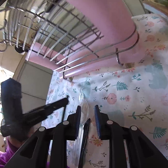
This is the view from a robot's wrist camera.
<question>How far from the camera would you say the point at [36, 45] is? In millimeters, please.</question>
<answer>Maybe 174 mm.</answer>
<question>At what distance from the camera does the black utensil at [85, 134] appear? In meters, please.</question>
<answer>Roughly 0.145 m.</answer>
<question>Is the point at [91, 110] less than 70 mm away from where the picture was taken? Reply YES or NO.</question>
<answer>NO.</answer>
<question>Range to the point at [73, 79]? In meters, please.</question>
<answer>I'd say 0.254 m.</answer>
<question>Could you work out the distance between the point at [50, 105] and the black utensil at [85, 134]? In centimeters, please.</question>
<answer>Looks like 9.6 cm.</answer>
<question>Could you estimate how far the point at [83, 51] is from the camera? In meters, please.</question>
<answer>0.201 m.</answer>
